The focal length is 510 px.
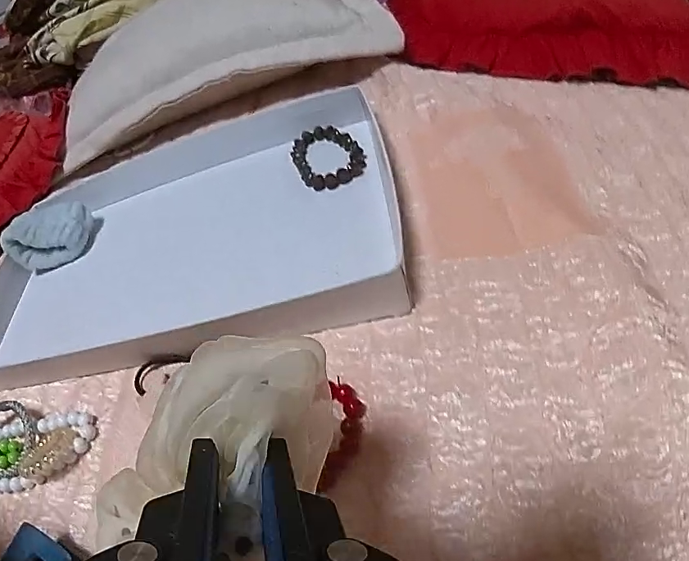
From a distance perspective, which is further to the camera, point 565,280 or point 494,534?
point 565,280

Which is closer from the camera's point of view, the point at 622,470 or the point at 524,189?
the point at 622,470

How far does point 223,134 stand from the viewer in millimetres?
404

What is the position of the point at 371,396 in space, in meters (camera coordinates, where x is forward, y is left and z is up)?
(0.236, -0.014, -0.054)

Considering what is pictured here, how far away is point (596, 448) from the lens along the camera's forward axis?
0.19 m

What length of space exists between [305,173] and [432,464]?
0.755 ft

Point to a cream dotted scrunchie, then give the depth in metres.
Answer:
(235, 393), 0.137 metres

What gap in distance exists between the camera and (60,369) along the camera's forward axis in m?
0.29

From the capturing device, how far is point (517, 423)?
206 mm

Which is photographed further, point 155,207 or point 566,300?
point 155,207

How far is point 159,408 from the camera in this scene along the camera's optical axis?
140 mm

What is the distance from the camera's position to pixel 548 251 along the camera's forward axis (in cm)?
26.1

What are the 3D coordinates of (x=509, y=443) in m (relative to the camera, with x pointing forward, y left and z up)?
(0.201, -0.073, -0.066)

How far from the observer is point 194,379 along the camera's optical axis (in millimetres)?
143

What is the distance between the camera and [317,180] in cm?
34.9

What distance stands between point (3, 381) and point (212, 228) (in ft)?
0.64

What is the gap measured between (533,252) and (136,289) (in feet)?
0.86

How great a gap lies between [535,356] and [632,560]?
0.341 ft
